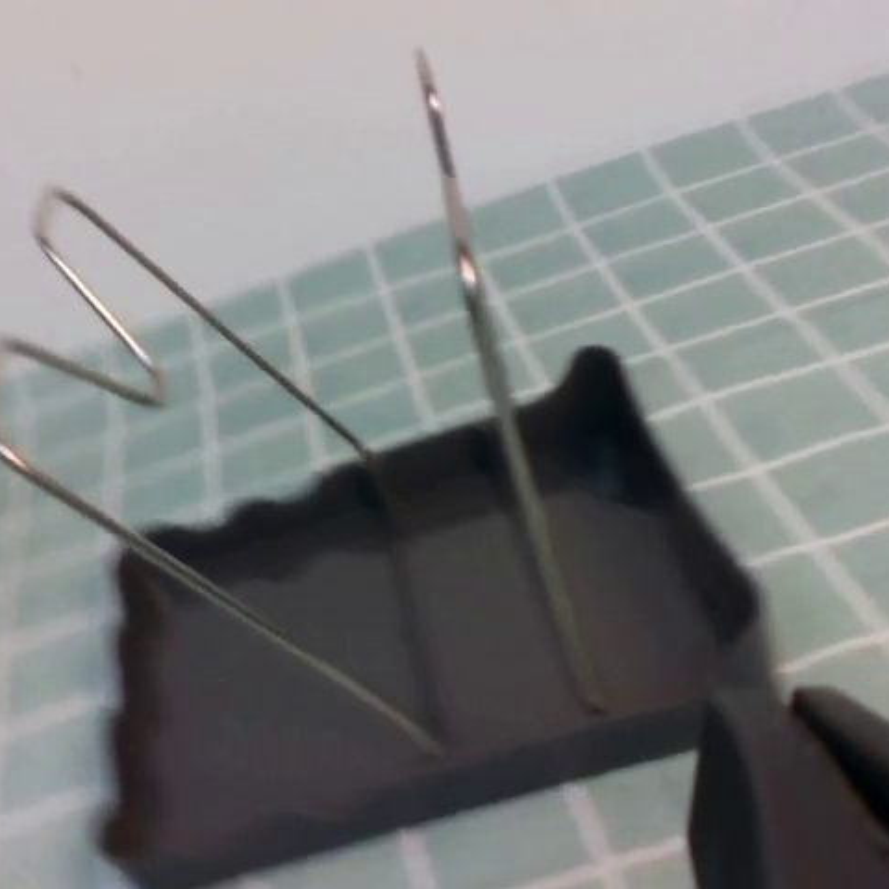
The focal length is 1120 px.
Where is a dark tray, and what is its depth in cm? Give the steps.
Position in the image: (252, 767)
Endpoints: (115, 768), (703, 520)
Apparent size = sqrt((703 - 115)^2 + (768 - 520)^2) = 638 px
Actual size: about 20.6 cm
Depth = focal length * actual size / apparent size = 1120 * 20.6 / 638 = 36.2 cm
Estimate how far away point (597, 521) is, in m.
0.391
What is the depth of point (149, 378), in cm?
55.3
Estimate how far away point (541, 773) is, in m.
0.316
